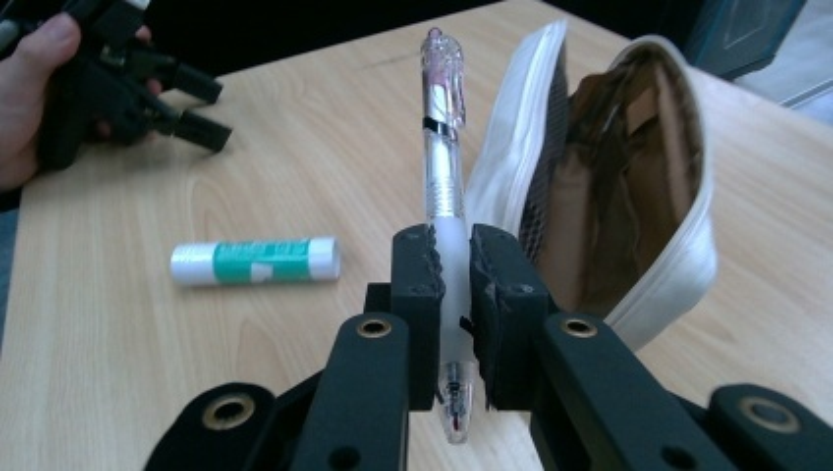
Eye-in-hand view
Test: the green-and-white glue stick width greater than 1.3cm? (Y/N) Y.
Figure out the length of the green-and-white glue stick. close to 9.9cm
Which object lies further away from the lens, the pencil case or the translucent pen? The pencil case, it's more distant.
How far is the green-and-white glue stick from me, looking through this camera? It's about 24.8cm away.
